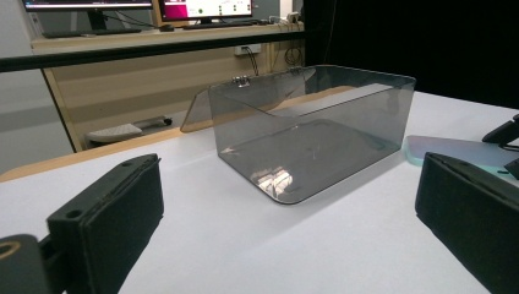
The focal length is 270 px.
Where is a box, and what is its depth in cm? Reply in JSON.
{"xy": [318, 123], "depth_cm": 25.0}
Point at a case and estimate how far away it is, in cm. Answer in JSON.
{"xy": [454, 150], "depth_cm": 35.9}
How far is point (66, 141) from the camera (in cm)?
122.9
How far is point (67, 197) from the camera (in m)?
0.303
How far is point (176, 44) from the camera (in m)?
1.068
